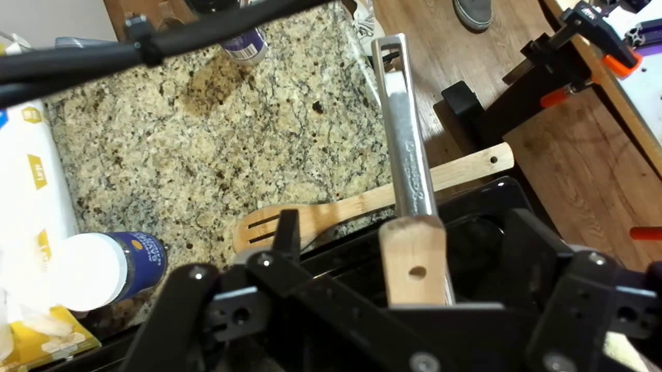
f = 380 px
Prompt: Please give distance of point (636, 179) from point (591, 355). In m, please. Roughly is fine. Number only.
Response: 1.44

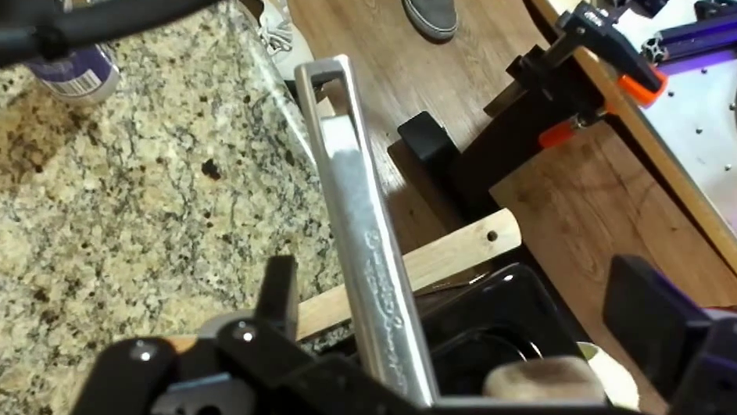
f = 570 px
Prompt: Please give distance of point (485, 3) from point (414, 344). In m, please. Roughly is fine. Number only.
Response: 1.34

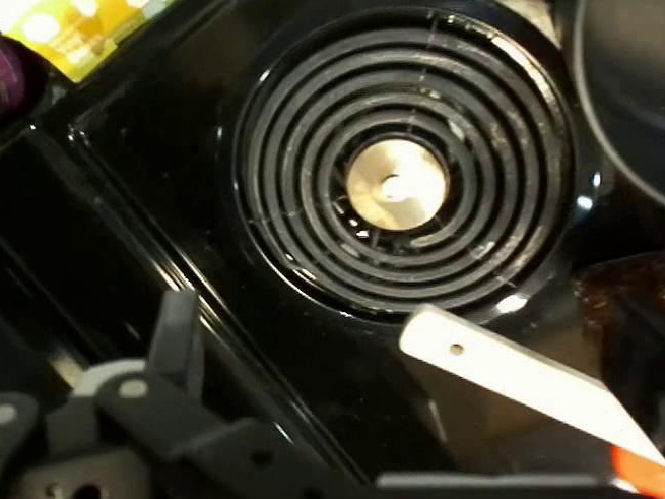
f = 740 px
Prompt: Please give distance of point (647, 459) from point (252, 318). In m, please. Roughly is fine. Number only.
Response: 0.28

